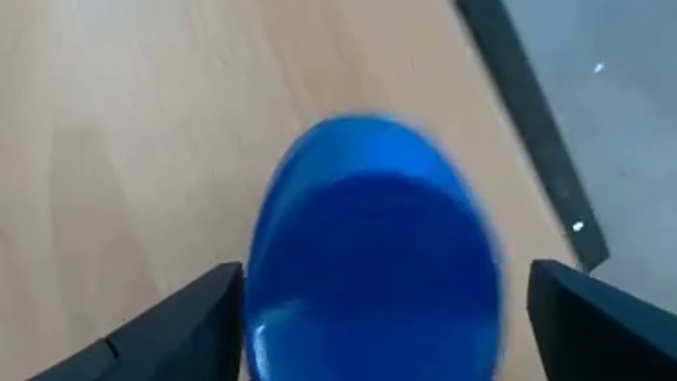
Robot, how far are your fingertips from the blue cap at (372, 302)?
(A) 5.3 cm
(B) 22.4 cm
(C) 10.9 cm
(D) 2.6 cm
D
